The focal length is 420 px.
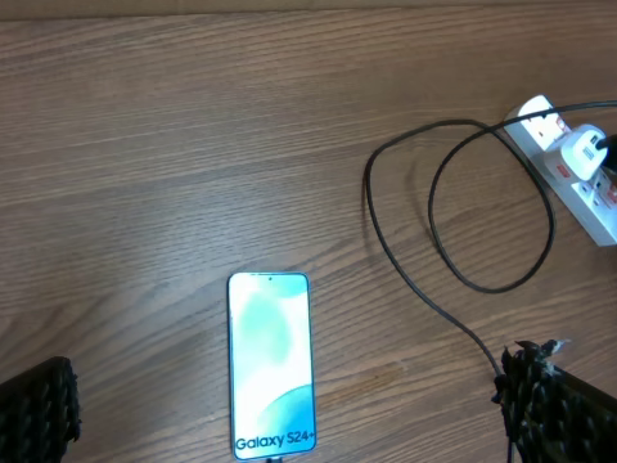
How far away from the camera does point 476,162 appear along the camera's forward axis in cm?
50.4

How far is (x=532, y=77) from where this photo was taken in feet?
1.854

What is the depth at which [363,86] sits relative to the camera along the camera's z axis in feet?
1.533

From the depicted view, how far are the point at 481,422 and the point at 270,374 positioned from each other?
238mm

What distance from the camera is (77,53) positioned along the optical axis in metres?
0.363

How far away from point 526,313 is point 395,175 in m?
0.219

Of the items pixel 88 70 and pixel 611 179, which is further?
pixel 611 179

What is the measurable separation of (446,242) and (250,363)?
251mm

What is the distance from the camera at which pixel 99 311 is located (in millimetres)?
333

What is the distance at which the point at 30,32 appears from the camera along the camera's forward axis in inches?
13.82

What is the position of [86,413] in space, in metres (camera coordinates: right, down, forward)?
(-0.176, 0.144, 0.317)

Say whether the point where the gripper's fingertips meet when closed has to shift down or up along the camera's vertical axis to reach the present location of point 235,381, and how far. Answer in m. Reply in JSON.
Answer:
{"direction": "down", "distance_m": 0.095}

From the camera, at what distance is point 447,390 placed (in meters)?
0.438

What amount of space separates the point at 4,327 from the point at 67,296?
50mm

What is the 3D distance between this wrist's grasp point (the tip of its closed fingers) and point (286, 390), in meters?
0.295

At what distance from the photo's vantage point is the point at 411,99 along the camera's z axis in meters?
0.488

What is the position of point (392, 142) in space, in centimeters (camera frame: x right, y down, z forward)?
(9.2, -9.8, 46.8)

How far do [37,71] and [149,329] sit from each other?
24.7cm

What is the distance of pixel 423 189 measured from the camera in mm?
471

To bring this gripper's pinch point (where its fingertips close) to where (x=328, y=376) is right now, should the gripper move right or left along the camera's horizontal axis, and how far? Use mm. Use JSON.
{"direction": "right", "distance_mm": 26}

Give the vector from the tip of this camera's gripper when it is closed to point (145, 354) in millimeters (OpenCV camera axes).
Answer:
(-129, 69, 246)

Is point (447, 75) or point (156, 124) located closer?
point (156, 124)

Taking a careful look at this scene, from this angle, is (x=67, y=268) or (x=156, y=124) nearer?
(x=67, y=268)

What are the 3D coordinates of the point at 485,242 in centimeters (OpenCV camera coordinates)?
(19.9, 1.2, 48.8)

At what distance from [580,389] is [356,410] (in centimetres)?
34.9

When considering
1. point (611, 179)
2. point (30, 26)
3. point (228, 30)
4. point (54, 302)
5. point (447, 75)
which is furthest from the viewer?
point (611, 179)

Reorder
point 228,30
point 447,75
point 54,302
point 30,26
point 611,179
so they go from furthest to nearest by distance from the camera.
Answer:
point 611,179, point 447,75, point 228,30, point 30,26, point 54,302
